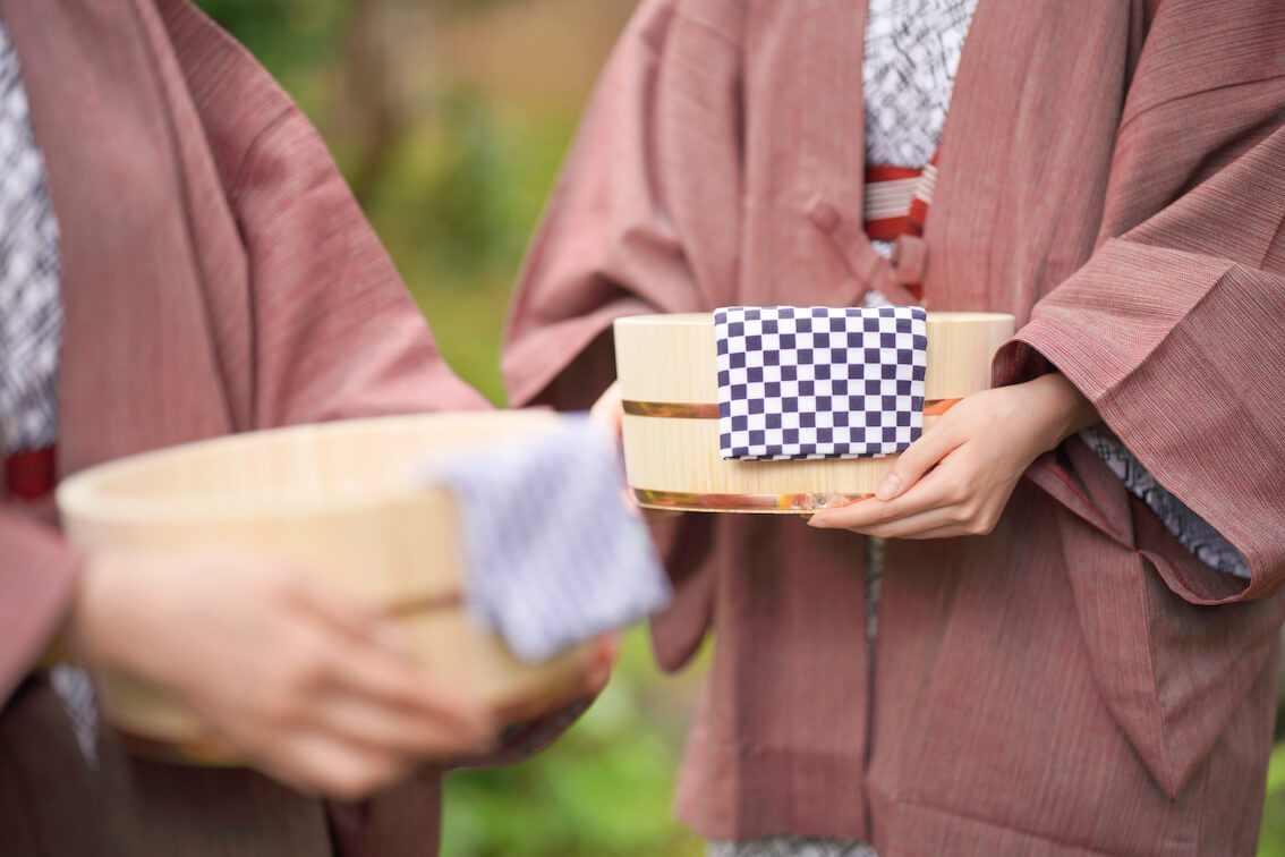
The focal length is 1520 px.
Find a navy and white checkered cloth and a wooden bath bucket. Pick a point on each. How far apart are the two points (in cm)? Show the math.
Navy and white checkered cloth: at (553, 540), depth ≈ 62.9 cm
Wooden bath bucket: at (324, 535), depth ≈ 58.8 cm
Gap in the image plane ≈ 8.6 cm
Depth gap = 62.9 - 58.8 = 4.1 cm
Distance = √(gap in the image plane² + depth gap²) = √(8.6² + 4.1²) = 9.5 cm
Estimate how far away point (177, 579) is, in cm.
58.6
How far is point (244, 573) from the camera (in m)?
0.58
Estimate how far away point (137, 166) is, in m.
0.78
